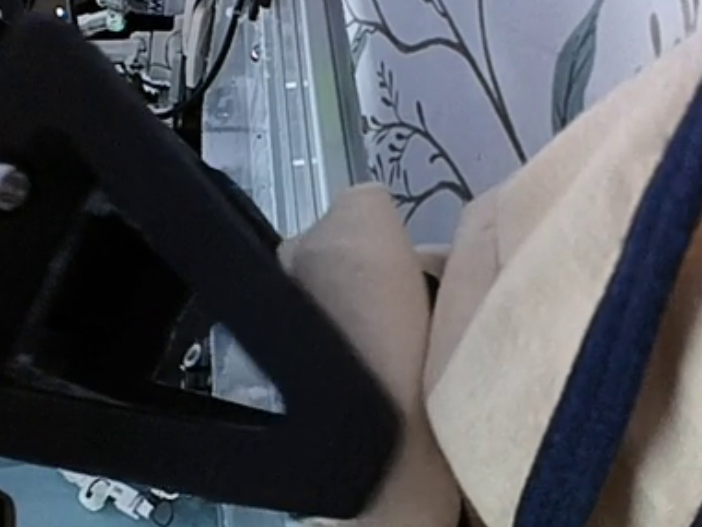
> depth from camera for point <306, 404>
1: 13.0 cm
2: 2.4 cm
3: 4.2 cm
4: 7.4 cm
4
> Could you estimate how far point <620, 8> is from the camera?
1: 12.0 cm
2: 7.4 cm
2
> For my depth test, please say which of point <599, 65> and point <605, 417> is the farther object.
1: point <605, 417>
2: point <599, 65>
2
